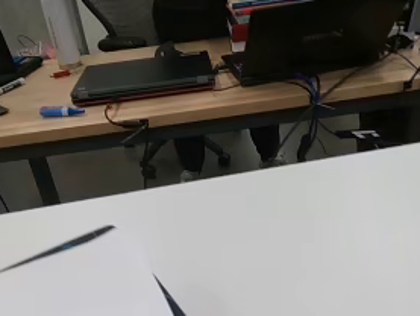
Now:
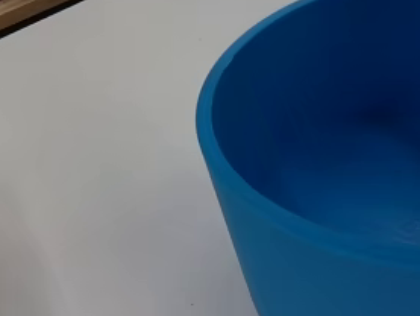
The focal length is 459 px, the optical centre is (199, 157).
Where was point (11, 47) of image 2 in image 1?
[265, 189]
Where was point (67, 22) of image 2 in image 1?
[321, 179]
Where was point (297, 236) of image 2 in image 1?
out of view
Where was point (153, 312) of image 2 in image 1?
out of view
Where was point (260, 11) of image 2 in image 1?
out of view
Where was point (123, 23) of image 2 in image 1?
[387, 206]
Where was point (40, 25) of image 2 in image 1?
[292, 171]
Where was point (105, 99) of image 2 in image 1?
[382, 307]
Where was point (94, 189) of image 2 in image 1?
out of view
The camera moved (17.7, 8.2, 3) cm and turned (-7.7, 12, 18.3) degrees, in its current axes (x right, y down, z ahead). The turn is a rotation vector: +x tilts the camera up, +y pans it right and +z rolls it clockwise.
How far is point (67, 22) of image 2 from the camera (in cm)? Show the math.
Match in image 1: (321, 179)
Lens distortion: small
Without the rotation = (321, 179) rotated by (7.7, -12, -18.3) degrees = (215, 95)
Disparity in x = 215 - 67 = 148 px
Pixels from centre = 215 - 199 = 16 px
Depth = (focal length * move right - pixels from centre * move ahead) / disparity = (459 * 17.7 - 16 * 3) / 148 = (8124.3 - 48) / 148 = 8076.3 / 148 = 54.6 cm
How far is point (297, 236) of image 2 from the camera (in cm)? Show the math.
Match in image 1: out of view, so can't triangulate
Depth ≈ 13.1 cm
